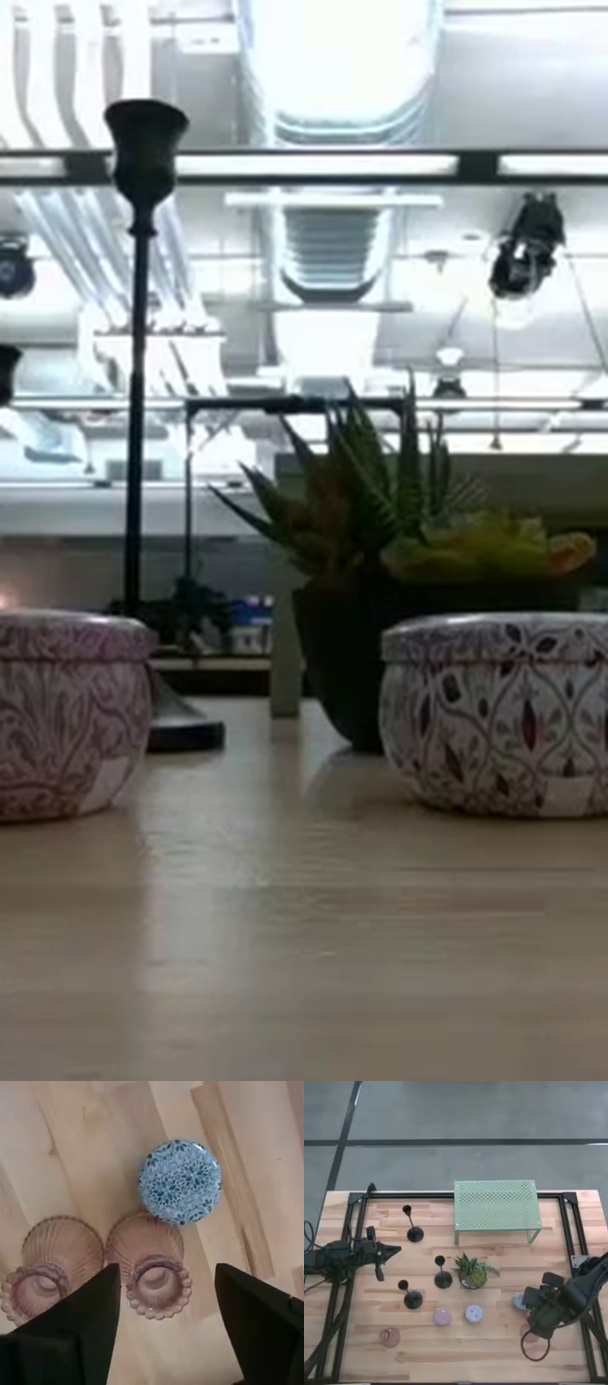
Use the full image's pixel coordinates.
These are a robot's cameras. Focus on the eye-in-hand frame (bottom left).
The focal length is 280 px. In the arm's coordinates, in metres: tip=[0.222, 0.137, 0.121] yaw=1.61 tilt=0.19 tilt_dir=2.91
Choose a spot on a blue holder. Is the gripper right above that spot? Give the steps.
Blue holder: pixel (180, 1182)
Spot straight below the gripper: (153, 1230)
Offset right in the picture ≈ 0.018 m
Offset up in the picture ≈ 0.038 m
Picture right, in the arm's axes = (cos(yaw), sin(yaw)) = (cos(1.61), sin(1.61)) = (-0.039, 0.999)
Picture up, in the arm's axes = (-sin(yaw), cos(yaw)) = (-0.999, -0.039)
Move = offset right * picture right + offset up * picture up = 0.018 * (-0.039, 0.999) + 0.038 * (-0.999, -0.039) = (-0.039, 0.016) m
Target = tip + move = (0.222, 0.137) + (-0.039, 0.016) = (0.183, 0.153) m
Length of the move = sqrt((-0.039)^2 + 0.016^2) = 0.042 m
Lined up (within 0.02 m)? 0.042 >= 0.02, so no
